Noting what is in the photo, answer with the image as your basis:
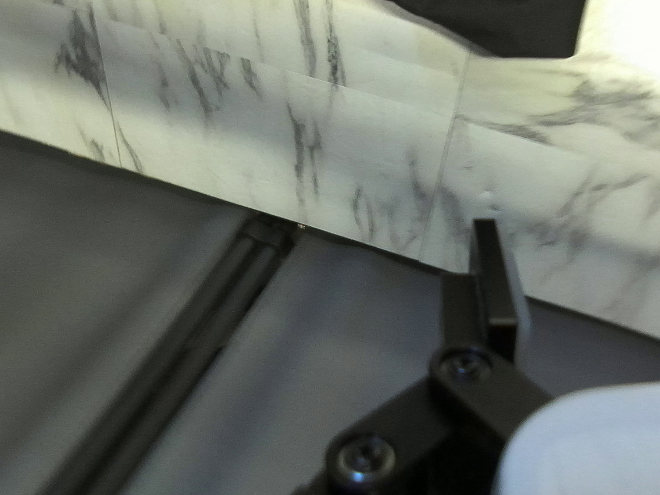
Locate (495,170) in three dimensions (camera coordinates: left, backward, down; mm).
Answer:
(-134, -496, -63)

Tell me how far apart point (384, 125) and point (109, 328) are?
0.917 feet

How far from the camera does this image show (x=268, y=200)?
24.05 inches

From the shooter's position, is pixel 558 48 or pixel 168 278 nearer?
pixel 558 48

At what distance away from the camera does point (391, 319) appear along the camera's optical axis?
0.562 meters

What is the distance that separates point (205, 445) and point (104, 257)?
219mm

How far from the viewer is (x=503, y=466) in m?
0.073

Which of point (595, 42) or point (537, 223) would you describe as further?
point (537, 223)

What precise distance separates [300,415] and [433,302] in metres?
0.164

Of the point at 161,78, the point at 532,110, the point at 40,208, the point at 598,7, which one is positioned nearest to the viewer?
the point at 598,7

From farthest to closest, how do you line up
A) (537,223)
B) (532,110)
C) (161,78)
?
(161,78), (537,223), (532,110)

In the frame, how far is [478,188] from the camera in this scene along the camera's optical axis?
51.3 cm

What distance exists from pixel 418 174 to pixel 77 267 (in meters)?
0.316

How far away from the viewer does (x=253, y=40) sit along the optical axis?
505 mm

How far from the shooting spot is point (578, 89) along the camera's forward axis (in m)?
0.428

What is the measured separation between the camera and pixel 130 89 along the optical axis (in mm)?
584

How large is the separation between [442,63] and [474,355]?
15.34 inches

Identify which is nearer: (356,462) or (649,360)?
(356,462)

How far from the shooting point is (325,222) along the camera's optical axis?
60.2 cm

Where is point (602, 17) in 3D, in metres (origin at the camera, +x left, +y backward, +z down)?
(-0.178, -0.392, -0.151)

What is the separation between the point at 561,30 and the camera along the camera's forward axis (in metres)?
0.394

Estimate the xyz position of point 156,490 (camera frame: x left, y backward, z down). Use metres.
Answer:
(0.117, -0.451, 0.166)

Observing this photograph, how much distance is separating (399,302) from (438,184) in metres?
0.119
